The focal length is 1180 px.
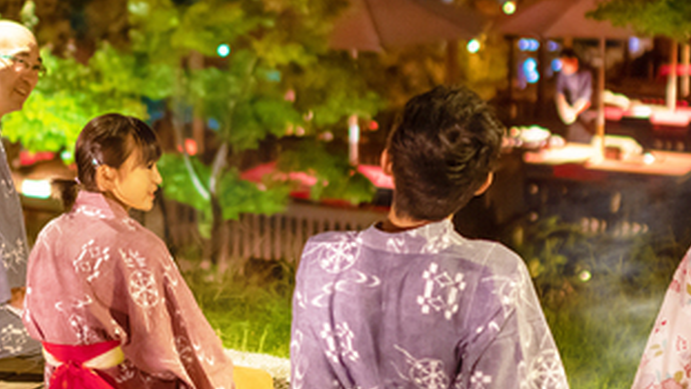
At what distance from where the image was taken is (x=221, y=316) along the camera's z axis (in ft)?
21.6

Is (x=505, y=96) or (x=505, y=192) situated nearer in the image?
(x=505, y=192)

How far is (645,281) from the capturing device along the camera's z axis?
8784 millimetres

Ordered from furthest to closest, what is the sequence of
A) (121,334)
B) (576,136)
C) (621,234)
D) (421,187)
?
(576,136), (621,234), (121,334), (421,187)

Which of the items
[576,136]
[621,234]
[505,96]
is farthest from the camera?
[505,96]

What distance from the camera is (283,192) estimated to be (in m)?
11.4

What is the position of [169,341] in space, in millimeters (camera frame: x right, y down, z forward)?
(-593, 494, 3991)

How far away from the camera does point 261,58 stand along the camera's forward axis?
36.1 feet

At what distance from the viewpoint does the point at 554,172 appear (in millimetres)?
12464

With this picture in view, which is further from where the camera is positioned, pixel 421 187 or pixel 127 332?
pixel 127 332

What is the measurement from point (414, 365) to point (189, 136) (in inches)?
347

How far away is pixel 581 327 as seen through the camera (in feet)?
23.3

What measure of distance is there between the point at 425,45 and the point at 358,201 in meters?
4.68

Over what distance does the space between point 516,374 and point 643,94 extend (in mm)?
15541

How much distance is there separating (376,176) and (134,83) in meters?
3.74

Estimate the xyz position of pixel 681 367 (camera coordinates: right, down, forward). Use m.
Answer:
(0.88, 0.45, 3.27)

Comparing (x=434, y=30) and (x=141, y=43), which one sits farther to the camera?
(x=434, y=30)

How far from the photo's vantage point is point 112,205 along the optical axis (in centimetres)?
392

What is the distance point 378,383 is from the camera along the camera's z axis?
316 centimetres

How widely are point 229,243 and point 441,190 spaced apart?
966cm

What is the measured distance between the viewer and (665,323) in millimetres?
3292

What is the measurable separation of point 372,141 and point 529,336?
11.8 metres

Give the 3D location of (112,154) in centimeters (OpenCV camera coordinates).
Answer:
(-77, -13, 385)
